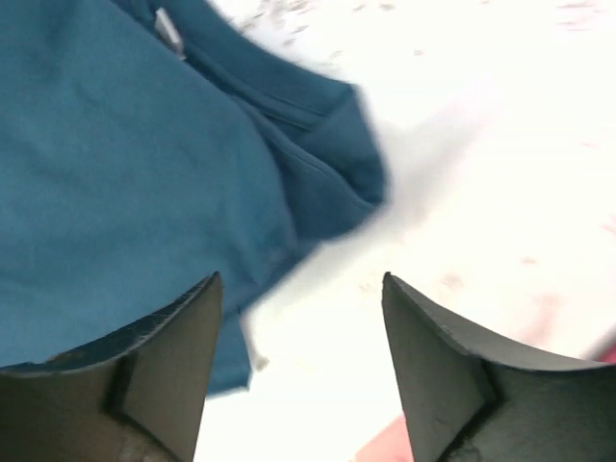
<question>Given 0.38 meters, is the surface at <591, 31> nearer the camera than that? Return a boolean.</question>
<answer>true</answer>
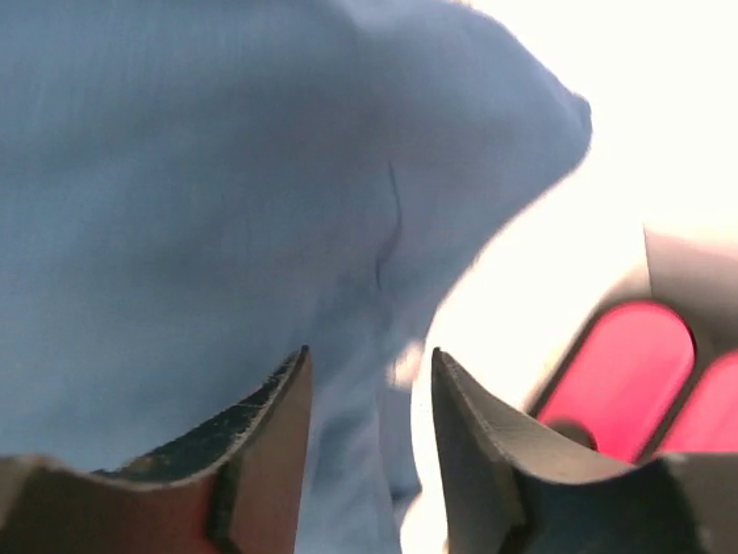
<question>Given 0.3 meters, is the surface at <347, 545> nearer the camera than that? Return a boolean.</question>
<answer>true</answer>
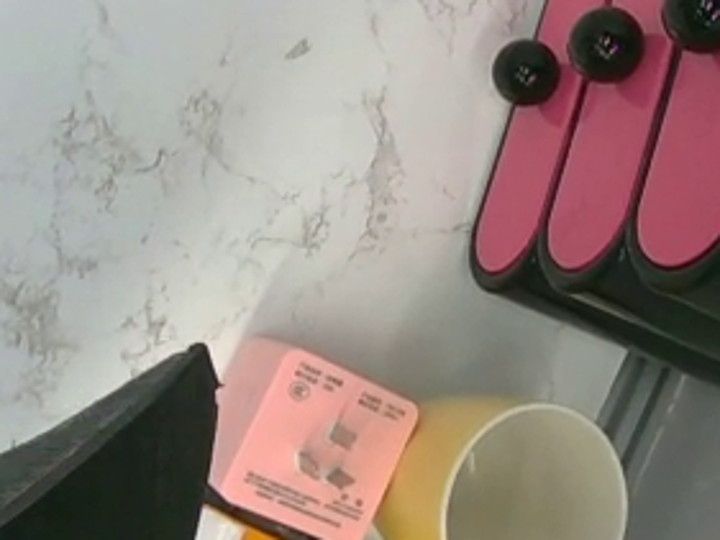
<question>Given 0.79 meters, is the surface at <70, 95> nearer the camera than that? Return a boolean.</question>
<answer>true</answer>
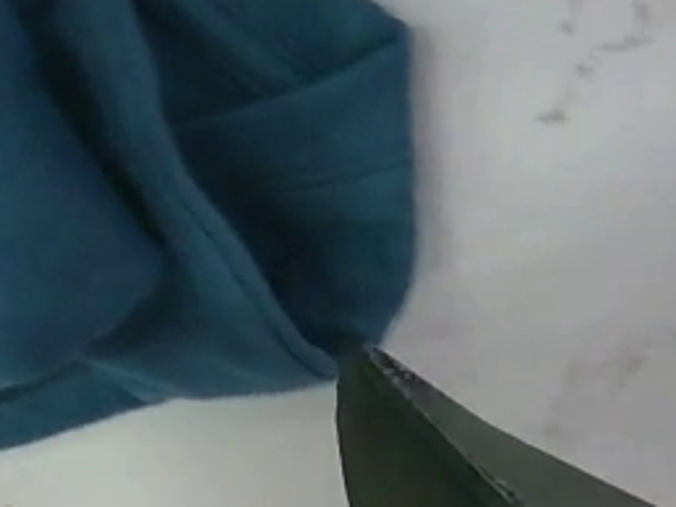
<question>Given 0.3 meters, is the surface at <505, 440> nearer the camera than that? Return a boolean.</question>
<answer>true</answer>
